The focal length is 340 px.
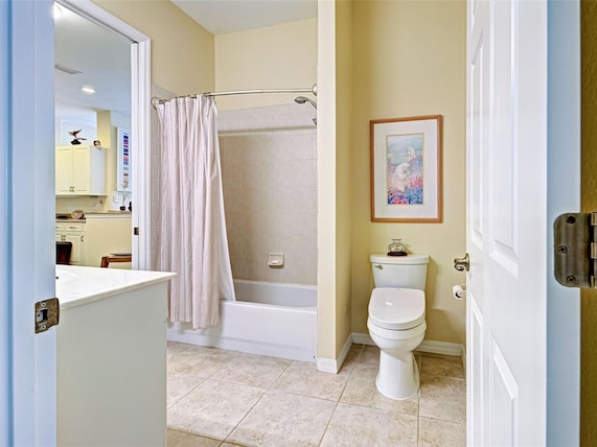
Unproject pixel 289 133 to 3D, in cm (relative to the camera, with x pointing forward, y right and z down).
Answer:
(308, -8, -82)

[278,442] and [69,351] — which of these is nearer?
[69,351]

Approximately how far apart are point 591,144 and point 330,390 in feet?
6.28

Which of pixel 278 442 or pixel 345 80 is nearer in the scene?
pixel 278 442

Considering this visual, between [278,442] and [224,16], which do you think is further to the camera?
[224,16]

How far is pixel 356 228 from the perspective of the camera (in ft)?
8.80

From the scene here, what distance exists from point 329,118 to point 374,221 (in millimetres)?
907

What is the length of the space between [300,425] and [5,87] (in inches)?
66.7

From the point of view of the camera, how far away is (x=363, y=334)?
2668 millimetres

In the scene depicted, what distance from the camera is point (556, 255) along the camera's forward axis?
0.40m

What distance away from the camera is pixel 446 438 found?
1.54 meters

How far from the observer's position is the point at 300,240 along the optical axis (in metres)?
3.08

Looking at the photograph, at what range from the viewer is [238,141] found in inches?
128

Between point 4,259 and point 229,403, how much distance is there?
1.58 m

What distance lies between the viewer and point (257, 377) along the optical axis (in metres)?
2.14

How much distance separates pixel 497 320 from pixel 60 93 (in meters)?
5.64

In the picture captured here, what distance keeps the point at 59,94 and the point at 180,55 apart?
2.88m

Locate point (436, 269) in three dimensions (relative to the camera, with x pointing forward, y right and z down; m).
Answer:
(2.48, 1.01, 0.34)

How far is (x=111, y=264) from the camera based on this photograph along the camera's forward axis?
4133 millimetres

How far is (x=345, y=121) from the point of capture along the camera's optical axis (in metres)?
2.42

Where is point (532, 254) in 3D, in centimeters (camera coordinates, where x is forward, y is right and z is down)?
(45, 32, 4)

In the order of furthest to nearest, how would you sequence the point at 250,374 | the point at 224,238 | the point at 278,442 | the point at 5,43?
1. the point at 224,238
2. the point at 250,374
3. the point at 278,442
4. the point at 5,43

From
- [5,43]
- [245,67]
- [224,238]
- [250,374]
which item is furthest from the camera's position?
[245,67]
